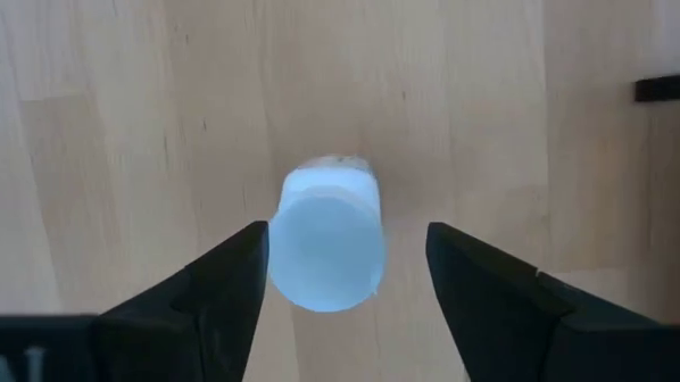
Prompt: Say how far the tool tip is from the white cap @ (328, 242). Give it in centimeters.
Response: Roughly 0.9 cm

